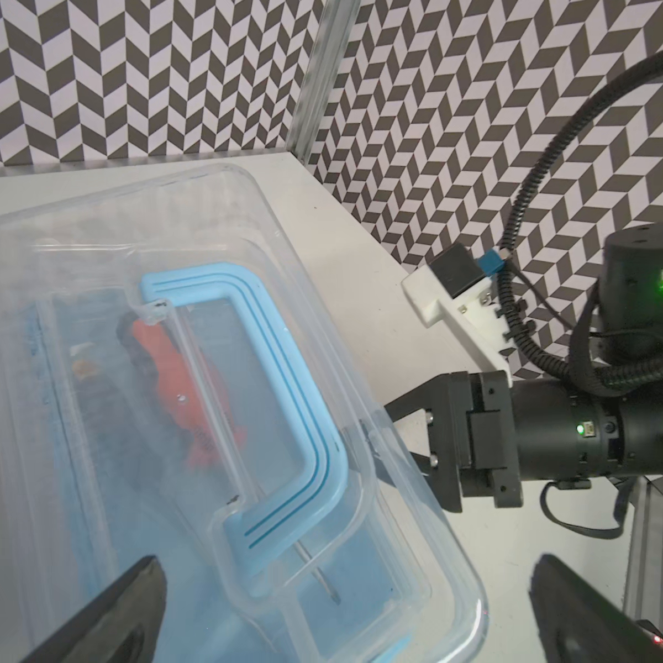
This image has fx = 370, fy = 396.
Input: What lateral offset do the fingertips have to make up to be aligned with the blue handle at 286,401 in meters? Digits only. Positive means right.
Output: -0.015
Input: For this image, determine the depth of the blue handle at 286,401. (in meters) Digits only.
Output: 0.174
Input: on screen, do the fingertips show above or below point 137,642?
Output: above
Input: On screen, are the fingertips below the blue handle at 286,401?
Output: yes
